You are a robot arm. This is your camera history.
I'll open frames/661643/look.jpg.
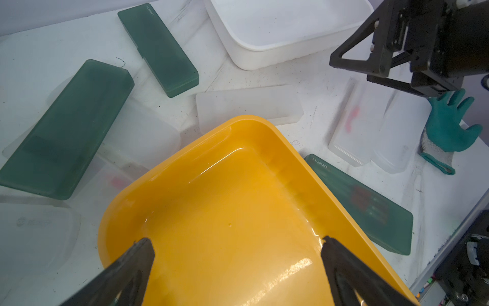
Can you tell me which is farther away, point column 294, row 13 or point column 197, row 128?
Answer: point column 294, row 13
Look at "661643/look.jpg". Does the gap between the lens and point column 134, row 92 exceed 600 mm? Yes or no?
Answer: no
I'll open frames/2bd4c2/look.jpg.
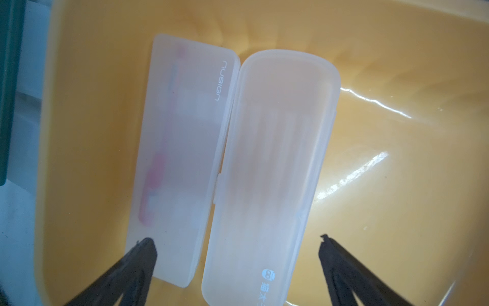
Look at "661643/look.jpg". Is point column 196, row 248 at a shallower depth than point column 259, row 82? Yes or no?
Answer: yes
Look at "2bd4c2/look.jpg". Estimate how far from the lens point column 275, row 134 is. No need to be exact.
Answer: 132 mm
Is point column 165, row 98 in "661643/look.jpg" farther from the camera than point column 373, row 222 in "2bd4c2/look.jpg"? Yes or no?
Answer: yes
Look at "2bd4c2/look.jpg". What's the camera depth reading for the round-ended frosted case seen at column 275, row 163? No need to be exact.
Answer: 135 mm
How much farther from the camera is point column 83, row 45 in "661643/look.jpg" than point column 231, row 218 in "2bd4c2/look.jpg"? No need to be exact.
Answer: 186 mm
